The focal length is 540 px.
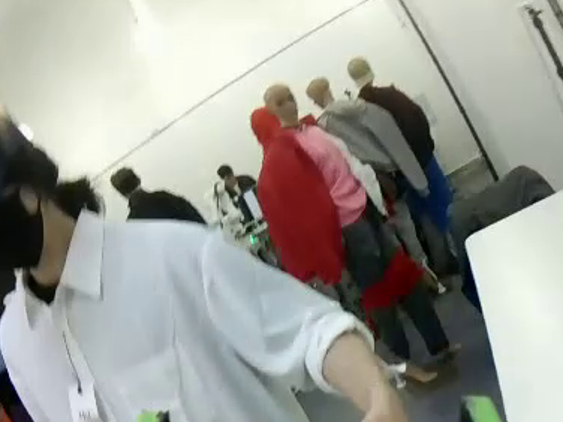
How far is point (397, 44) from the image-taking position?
556.1 centimetres

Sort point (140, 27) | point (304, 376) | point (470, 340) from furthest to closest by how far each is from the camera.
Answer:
point (140, 27)
point (470, 340)
point (304, 376)

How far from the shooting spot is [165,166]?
608.8cm

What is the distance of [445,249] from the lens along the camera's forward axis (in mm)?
3551

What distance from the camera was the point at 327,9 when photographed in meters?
5.552

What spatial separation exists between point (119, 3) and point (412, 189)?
13.941 feet

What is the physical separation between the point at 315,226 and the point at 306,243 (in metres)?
0.087

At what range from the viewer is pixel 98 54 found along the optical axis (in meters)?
5.904

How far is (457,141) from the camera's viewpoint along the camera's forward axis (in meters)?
5.662

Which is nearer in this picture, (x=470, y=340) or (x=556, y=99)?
(x=470, y=340)

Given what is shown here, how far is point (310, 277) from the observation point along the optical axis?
2.501m

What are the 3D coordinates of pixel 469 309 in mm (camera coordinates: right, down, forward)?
(1123, 573, 3049)

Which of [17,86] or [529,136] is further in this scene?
[17,86]

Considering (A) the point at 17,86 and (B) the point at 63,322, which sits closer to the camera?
(B) the point at 63,322

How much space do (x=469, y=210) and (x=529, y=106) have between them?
167.8 cm

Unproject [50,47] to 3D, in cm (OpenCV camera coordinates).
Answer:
(-277.8, -202.1, 592.8)

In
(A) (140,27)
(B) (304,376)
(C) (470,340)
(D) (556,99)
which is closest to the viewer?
(B) (304,376)

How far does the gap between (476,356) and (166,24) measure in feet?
15.942

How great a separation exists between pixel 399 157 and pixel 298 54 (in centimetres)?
284.3

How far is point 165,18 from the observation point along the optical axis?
18.825ft

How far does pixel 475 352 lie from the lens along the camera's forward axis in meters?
2.573

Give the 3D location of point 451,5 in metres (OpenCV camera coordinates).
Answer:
(1.173, -1.462, 3.479)
